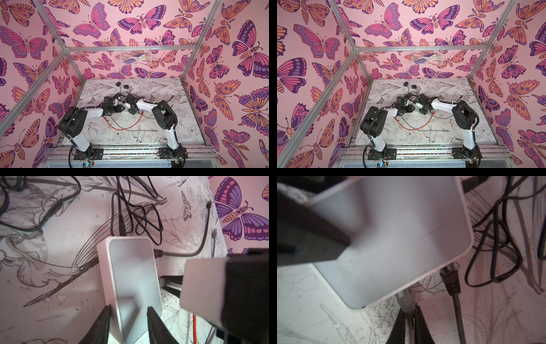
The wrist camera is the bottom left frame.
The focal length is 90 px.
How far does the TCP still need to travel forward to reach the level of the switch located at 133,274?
Roughly 22 mm ahead of the tips.

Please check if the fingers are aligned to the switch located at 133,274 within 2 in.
yes

